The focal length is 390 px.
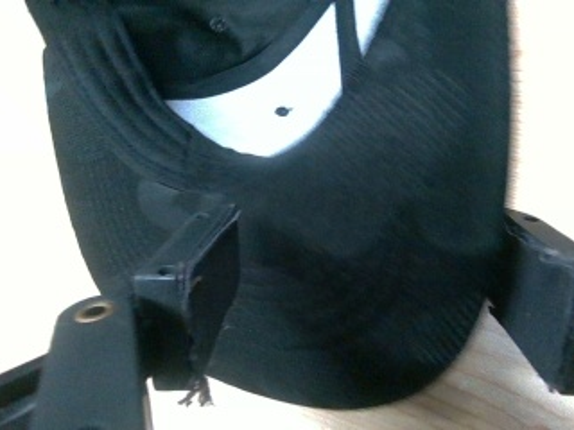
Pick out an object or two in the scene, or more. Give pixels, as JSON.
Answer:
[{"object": "black baseball cap", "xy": [300, 180]}]

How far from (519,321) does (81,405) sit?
0.08m

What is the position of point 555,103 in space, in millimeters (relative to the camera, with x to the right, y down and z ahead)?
(120, -50, 163)

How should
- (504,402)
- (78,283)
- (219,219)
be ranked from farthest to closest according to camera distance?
1. (78,283)
2. (504,402)
3. (219,219)

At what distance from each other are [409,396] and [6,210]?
0.25 metres

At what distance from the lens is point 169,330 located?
73 mm

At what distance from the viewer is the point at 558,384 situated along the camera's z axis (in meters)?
0.07

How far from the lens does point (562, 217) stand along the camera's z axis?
13.8cm

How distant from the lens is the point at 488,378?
0.11m

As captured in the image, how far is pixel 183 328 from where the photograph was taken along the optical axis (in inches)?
2.88

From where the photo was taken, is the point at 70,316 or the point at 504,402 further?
the point at 504,402

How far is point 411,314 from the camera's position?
4.50 inches

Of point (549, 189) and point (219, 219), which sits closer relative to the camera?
point (219, 219)

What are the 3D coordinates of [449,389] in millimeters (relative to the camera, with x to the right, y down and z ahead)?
(45, 49, 104)

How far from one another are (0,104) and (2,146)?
0.06 m

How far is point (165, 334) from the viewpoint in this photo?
0.07 metres

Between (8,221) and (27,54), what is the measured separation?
0.645ft

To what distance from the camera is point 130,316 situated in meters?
0.07
